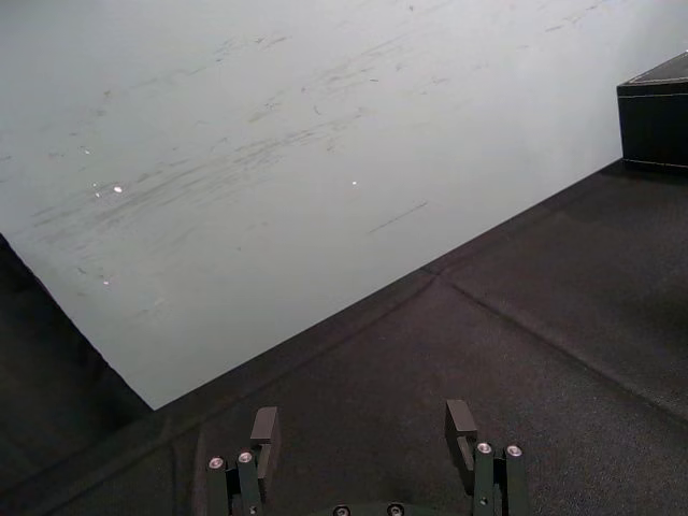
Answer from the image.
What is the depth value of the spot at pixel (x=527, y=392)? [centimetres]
about 32.7 cm
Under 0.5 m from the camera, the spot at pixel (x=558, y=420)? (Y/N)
Y
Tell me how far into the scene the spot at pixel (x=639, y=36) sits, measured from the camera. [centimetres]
about 71.2 cm
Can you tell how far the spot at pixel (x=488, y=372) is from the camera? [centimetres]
about 36.6 cm
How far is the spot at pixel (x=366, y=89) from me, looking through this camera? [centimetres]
about 63.3 cm
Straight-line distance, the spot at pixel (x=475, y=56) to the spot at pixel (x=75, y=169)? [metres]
about 0.614 m
